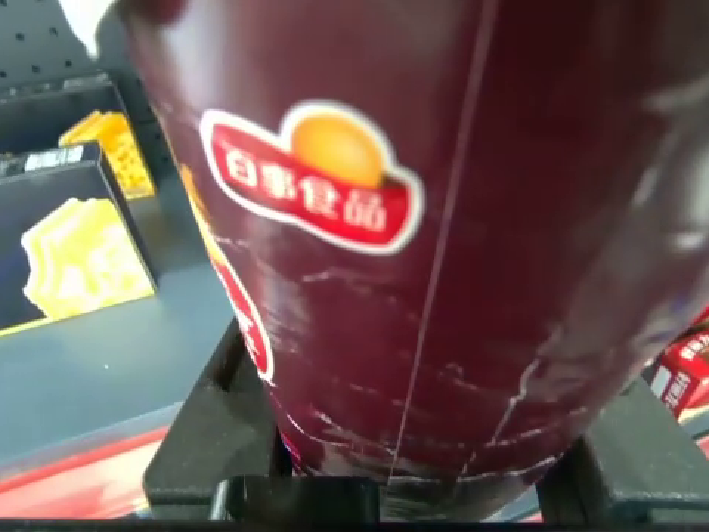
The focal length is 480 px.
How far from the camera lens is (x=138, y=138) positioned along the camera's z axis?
1.397 feet

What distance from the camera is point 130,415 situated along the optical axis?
269mm

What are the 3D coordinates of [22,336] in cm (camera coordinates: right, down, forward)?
(-21.7, 4.6, 31.6)

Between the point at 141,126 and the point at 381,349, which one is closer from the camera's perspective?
the point at 381,349

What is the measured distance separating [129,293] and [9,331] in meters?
0.08

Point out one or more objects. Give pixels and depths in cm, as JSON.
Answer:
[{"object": "dark boxes", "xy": [11, 266], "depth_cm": 29.1}, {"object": "dark red canister", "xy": [483, 253], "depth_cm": 3.8}]

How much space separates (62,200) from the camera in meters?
0.28

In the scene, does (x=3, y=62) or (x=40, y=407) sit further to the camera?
(x=3, y=62)

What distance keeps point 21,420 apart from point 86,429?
40 mm

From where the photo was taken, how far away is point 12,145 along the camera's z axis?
0.38 m

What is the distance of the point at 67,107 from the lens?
0.38m

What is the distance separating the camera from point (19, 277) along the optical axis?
29.7 centimetres

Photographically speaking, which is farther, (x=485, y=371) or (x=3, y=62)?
(x=3, y=62)

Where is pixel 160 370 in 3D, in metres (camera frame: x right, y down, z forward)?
(-0.117, 0.063, 0.292)

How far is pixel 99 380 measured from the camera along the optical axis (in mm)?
287

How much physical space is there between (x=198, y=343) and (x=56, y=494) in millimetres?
105

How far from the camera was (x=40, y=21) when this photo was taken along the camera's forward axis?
0.37 meters

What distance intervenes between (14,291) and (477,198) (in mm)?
346
